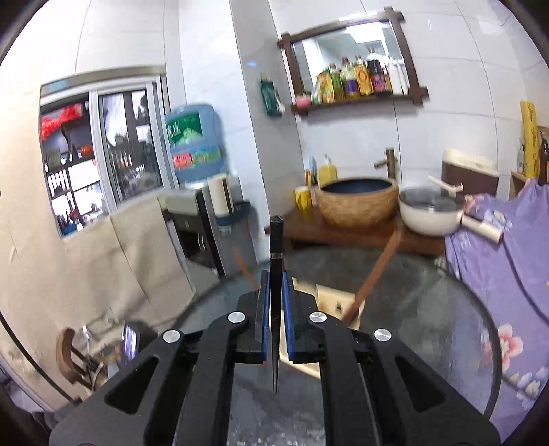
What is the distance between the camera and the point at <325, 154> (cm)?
117.7 cm.

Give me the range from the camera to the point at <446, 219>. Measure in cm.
53.1 cm.

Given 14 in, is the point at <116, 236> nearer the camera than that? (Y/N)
N.

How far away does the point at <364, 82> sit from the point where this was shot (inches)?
31.6 in.

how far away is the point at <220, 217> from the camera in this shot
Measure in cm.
93.3 cm.

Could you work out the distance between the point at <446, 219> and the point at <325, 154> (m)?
0.802 m.

